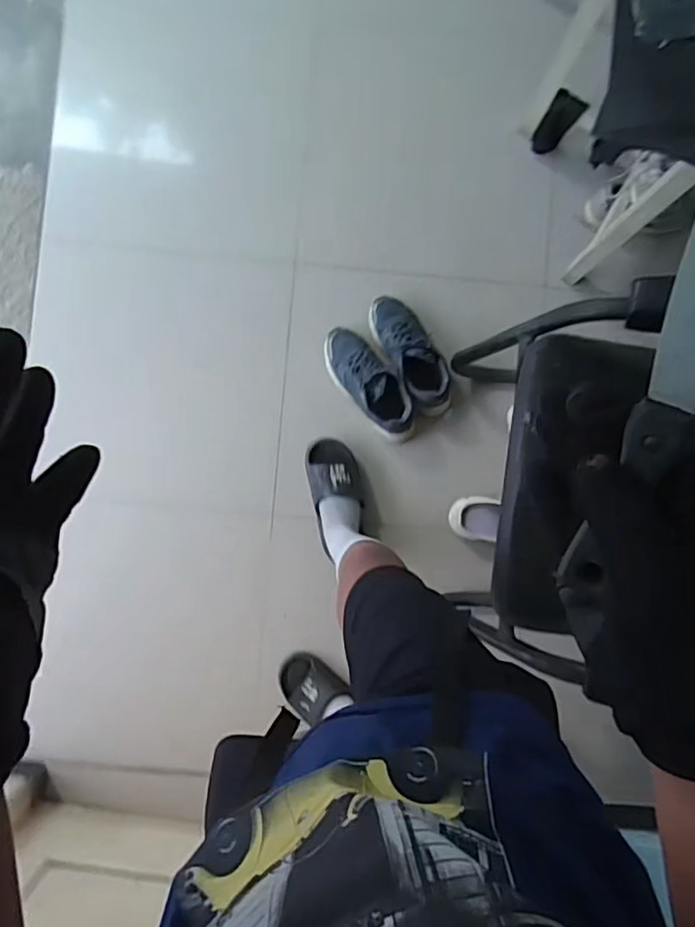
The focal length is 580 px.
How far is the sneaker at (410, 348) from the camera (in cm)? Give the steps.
Edge pixels: (376, 298), (447, 409)
True size across the view: about 29.8 cm
Size in pixels = sqrt((447 - 376)^2 + (409 - 298)^2) = 132 px
Depth = focal length * true size / size in pixels = 580 * 29.8 / 132 = 130.9 cm
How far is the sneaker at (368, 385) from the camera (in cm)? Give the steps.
Edge pixels: (327, 336), (413, 429)
True size across the view: about 28.6 cm
Size in pixels = sqrt((413 - 327)^2 + (429 - 336)^2) = 127 px
Depth = focal length * true size / size in pixels = 580 * 28.6 / 127 = 130.6 cm
